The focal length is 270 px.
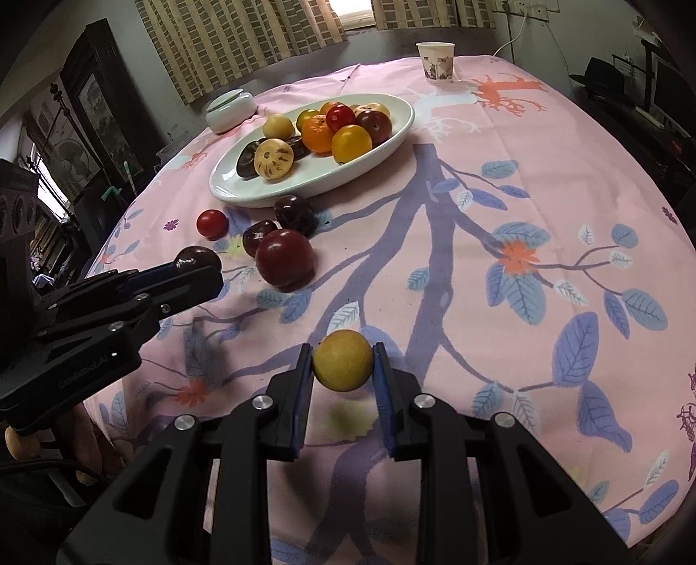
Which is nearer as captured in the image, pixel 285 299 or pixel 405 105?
pixel 285 299

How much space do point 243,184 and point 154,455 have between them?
0.310 m

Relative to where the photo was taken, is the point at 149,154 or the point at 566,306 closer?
the point at 566,306

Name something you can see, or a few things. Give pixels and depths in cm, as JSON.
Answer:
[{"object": "yellow fruit", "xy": [343, 359], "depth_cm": 10.6}, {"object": "pink tabletop", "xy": [543, 173], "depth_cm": 17.7}]

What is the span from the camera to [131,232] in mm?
368

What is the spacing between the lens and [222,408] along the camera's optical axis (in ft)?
0.462

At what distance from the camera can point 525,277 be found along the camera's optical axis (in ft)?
0.443

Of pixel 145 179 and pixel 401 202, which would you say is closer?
pixel 401 202

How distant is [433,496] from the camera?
4.2 centimetres

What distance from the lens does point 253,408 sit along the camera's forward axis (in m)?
0.073

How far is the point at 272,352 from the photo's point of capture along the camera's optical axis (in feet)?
0.521

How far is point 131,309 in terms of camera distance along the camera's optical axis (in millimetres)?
87

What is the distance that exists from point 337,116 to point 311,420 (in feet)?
0.843

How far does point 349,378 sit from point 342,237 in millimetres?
123

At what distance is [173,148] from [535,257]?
1377 mm

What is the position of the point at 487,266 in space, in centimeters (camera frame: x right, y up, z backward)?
(8.8, 1.1, -14.9)

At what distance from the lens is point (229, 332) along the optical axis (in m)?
0.177

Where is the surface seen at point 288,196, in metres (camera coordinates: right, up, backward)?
(-0.045, 0.070, -0.203)
